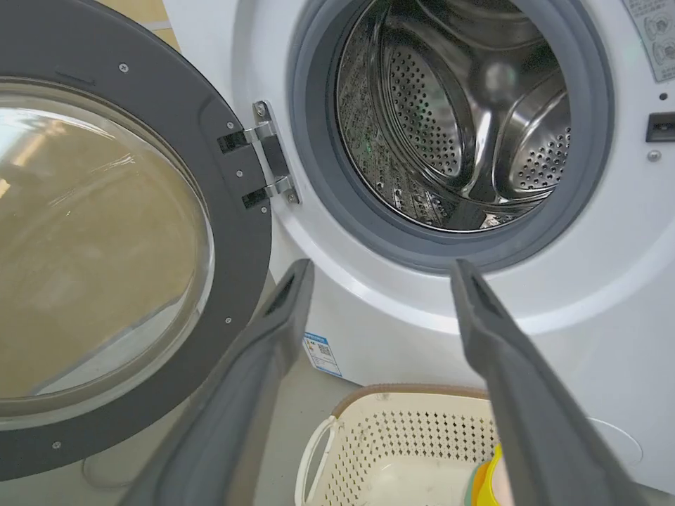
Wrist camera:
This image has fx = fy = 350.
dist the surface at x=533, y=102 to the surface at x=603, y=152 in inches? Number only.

15.7

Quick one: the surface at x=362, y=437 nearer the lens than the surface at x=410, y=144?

Yes.

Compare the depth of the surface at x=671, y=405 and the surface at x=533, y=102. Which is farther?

surface at x=533, y=102

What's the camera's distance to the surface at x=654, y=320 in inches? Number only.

11.0

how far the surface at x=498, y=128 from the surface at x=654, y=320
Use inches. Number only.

18.3

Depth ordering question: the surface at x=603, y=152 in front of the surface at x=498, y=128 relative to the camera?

Yes.

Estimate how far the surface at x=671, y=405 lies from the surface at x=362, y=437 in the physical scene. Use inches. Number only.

15.3

